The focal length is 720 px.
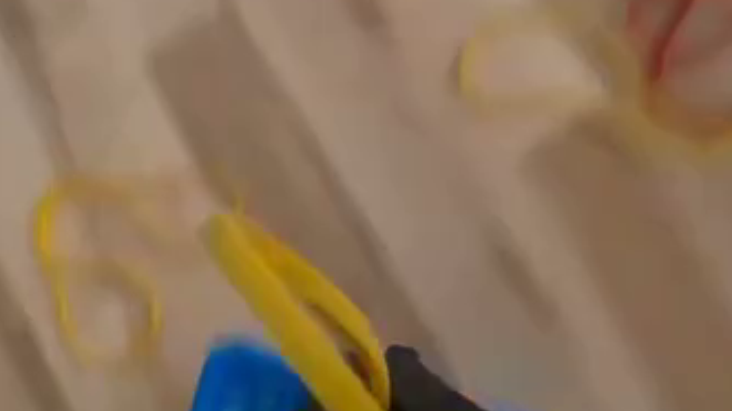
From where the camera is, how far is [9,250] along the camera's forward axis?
271 millimetres

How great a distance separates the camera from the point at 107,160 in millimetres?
268

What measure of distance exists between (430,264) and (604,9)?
0.100m

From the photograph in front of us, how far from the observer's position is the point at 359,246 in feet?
0.823

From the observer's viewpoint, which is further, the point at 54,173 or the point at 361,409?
the point at 54,173

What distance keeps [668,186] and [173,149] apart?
0.170 m

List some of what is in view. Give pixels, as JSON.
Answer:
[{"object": "yellow band", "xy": [304, 341]}]

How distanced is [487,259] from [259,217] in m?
0.081

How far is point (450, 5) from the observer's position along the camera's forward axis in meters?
0.254

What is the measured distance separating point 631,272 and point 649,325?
0.058ft

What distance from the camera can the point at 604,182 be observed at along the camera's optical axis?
0.789 feet

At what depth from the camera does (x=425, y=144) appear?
25.1 centimetres

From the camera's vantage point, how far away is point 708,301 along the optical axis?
0.761ft

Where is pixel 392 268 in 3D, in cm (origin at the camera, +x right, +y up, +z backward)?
(0.9, -2.2, -24.8)

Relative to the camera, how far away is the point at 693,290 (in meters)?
0.233

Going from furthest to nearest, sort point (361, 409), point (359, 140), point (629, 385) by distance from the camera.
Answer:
point (359, 140) > point (629, 385) > point (361, 409)

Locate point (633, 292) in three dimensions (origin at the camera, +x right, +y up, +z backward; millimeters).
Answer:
(85, -28, -236)

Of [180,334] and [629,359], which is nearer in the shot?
[629,359]
